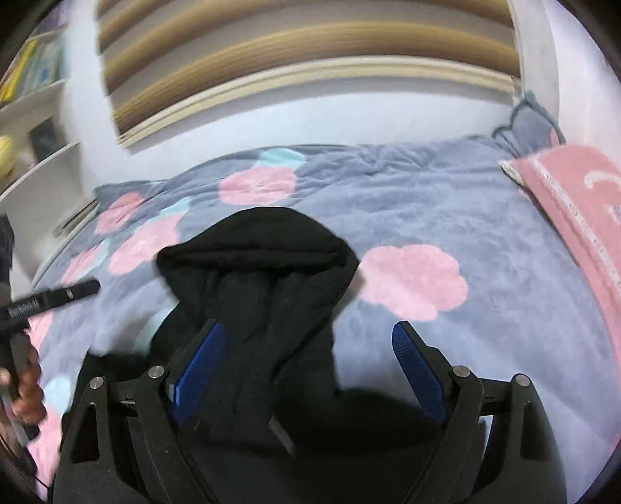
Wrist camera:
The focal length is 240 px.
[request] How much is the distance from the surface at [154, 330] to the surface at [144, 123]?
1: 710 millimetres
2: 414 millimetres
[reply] 1
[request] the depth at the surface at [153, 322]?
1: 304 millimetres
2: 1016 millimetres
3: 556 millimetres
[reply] 1
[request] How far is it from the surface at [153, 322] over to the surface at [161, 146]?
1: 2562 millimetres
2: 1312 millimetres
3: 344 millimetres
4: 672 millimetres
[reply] 4
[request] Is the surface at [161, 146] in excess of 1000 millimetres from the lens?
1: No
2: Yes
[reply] 1
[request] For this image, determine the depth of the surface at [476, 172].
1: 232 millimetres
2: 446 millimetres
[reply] 2
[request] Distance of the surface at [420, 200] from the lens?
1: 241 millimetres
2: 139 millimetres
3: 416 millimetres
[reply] 3
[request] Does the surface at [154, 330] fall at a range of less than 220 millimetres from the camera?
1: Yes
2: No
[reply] 2
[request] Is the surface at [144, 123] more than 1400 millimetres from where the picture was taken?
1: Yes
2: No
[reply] 2
